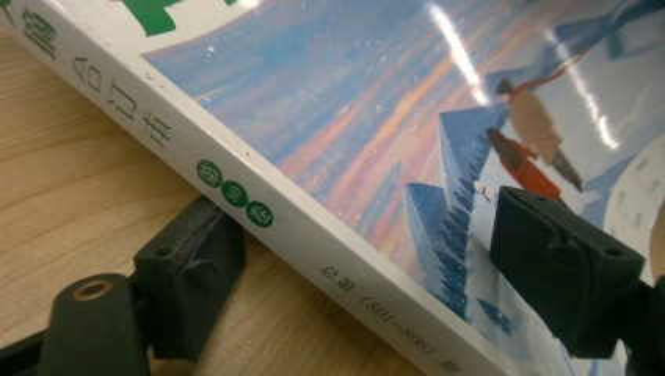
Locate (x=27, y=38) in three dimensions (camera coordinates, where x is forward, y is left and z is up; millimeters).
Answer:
(73, 66, 32)

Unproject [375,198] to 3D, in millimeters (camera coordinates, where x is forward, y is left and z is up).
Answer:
(92, -11, -3)

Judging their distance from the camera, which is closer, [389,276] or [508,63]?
[389,276]

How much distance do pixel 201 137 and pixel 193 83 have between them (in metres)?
0.02

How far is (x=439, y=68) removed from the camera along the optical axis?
132 millimetres

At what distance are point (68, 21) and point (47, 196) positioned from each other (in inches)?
1.96

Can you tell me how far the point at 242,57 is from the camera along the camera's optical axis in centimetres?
9.1

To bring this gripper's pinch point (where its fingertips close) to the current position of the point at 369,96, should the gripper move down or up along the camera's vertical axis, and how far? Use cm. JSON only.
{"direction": "up", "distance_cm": 3.6}

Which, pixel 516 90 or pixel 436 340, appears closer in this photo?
pixel 436 340

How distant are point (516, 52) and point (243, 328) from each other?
0.542ft

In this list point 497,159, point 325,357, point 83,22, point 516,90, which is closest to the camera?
point 83,22

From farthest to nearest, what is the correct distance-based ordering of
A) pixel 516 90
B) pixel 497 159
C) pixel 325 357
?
pixel 516 90, pixel 497 159, pixel 325 357

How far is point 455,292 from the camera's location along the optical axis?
0.283ft

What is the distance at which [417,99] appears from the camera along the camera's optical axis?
117mm

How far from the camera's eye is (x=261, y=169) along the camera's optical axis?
0.07 m

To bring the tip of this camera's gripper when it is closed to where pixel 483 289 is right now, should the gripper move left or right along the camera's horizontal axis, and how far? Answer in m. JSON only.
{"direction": "right", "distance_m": 0.030}

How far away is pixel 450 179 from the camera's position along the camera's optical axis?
0.10 meters

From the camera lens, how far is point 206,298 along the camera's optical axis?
68 millimetres

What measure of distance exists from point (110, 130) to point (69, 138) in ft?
0.04

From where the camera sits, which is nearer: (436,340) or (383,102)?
(436,340)

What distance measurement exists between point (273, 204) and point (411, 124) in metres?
0.06

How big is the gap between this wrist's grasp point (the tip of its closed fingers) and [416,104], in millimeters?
41

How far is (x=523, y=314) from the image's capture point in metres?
0.09

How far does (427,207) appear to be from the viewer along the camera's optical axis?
0.10 metres

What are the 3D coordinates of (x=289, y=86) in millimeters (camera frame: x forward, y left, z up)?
(95, 12, 28)

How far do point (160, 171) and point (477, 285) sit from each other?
0.10 metres

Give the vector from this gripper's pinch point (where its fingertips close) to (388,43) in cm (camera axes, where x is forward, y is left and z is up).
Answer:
(1.2, -1.1, 6.1)
